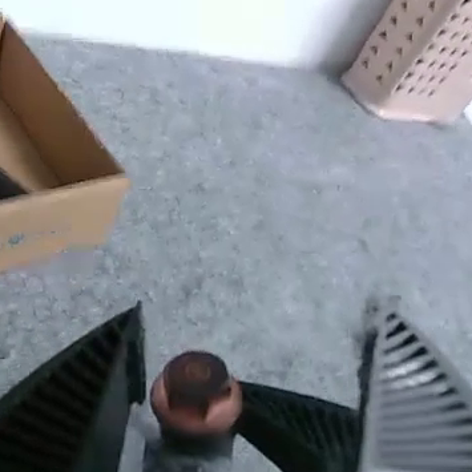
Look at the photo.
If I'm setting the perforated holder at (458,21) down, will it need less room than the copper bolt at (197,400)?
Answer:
No.
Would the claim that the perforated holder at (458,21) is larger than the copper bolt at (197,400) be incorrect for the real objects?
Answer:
No.
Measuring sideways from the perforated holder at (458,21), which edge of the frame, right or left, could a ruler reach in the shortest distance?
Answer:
Right.
